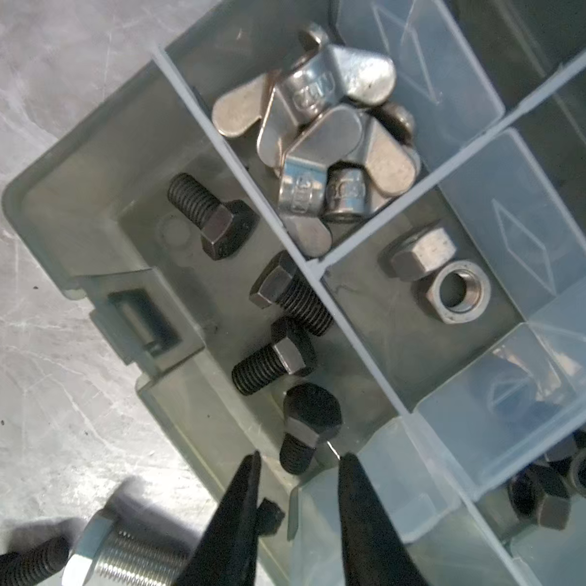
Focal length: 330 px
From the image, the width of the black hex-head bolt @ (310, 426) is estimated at 0.02 m.
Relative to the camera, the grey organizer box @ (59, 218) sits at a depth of 0.11 m.
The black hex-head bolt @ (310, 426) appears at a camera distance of 0.12 m.
